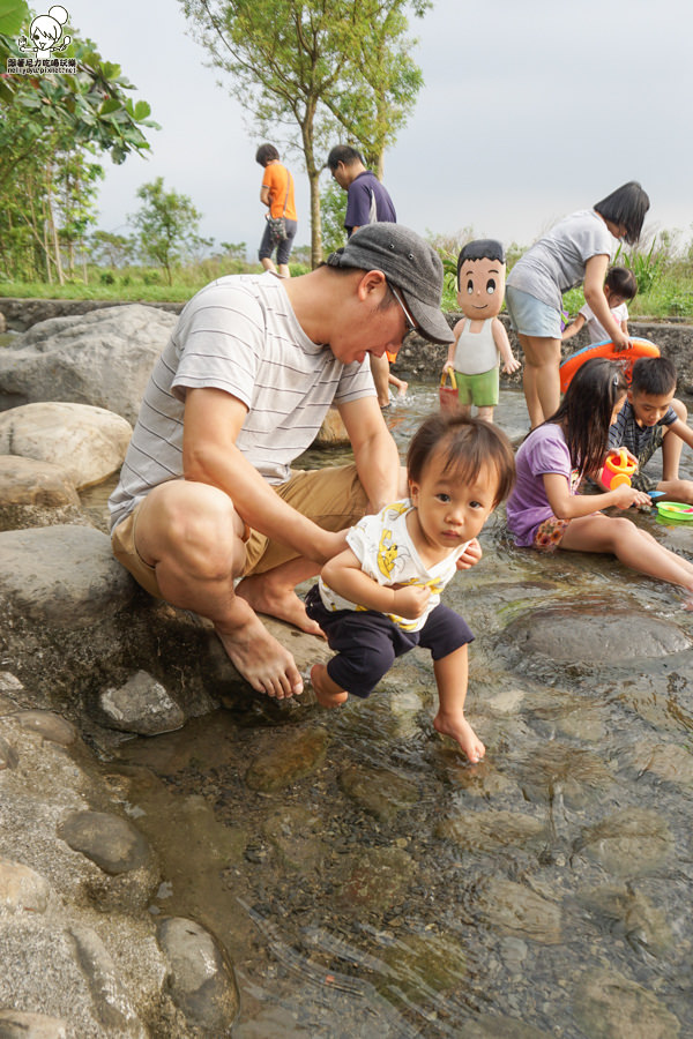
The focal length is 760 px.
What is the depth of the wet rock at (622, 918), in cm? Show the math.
Edges: (588, 885), (668, 950)
Actual size ≈ 20.2 cm
Size in the image = √((668 − 588)² + (950 − 885)²) = 103 px
Depth = focal length × actual size ÷ size in the image = 760 × 20.2 ÷ 103 = 149.0 cm
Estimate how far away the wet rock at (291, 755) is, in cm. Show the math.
Edges: (245, 781), (328, 738)
Actual size ≈ 24.0 cm
Size in the image = √((328 − 245)² + (781 − 738)²) = 93 px
Depth = focal length × actual size ÷ size in the image = 760 × 24.0 ÷ 93 = 196.1 cm
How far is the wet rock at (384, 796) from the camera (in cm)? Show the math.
Edges: (349, 765), (408, 808)
Actual size ≈ 17.7 cm
Size in the image = √((408 − 349)² + (808 − 765)²) = 73 px
Depth = focal length × actual size ÷ size in the image = 760 × 17.7 ÷ 73 = 184.3 cm
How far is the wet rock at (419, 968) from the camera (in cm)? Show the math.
Edges: (382, 958), (466, 958)
Actual size ≈ 15.2 cm
Size in the image = 466 − 382 = 84 px
Depth = focal length × actual size ÷ size in the image = 760 × 15.2 ÷ 84 = 137.5 cm
